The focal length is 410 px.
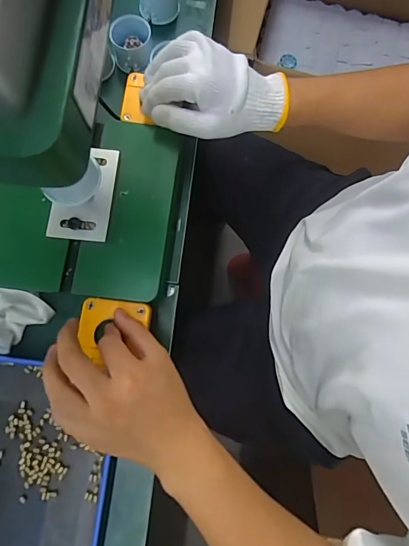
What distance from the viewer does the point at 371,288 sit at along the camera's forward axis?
338 millimetres

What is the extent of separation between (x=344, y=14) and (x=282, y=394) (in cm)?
119.6

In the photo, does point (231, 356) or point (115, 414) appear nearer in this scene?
point (115, 414)

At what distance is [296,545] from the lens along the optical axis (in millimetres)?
387

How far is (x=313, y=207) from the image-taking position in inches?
26.51

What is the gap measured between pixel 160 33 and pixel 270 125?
0.802 ft

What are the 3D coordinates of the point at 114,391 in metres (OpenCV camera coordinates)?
(-0.072, 0.091, 0.355)

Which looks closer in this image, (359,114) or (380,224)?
(380,224)

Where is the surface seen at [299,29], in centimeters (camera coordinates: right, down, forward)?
(29.0, -74.1, 113.2)

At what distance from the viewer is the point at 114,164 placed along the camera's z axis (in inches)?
16.95

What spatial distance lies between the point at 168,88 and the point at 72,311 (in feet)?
0.889

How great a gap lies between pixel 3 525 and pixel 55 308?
0.683 feet

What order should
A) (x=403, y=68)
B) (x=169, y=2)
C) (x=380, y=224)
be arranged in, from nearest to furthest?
(x=380, y=224), (x=403, y=68), (x=169, y=2)

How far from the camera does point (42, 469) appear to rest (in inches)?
18.28

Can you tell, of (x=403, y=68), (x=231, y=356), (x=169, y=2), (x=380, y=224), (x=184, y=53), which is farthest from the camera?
(x=231, y=356)

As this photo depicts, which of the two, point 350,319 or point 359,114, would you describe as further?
point 359,114

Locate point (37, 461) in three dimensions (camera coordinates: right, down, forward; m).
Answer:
(-0.170, 0.185, 0.465)

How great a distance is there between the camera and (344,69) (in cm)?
115.5

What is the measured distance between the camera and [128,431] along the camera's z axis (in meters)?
0.362

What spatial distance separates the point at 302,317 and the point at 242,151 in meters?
0.316

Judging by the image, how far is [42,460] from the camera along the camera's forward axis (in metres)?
0.466

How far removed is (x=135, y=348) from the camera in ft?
1.305

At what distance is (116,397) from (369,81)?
41.9 cm
